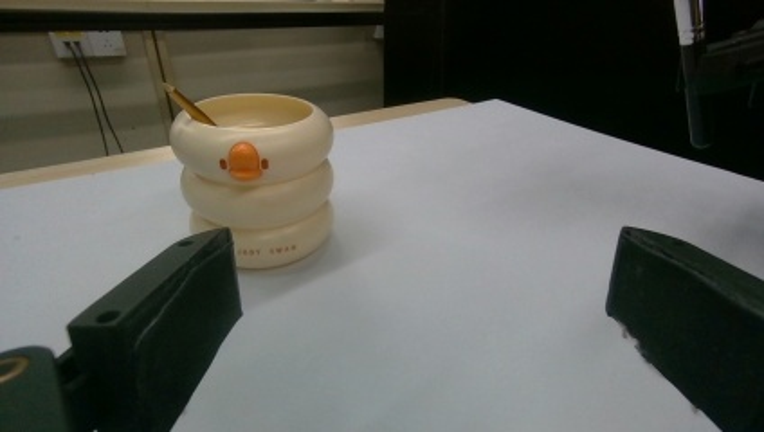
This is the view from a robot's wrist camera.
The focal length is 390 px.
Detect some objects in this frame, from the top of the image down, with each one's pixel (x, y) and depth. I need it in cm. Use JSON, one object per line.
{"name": "white power outlet", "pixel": [92, 44], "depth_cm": 113.1}
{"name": "brown wooden stick", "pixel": [177, 96], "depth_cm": 22.1}
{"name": "cream duck pen holder", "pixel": [256, 166], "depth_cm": 22.0}

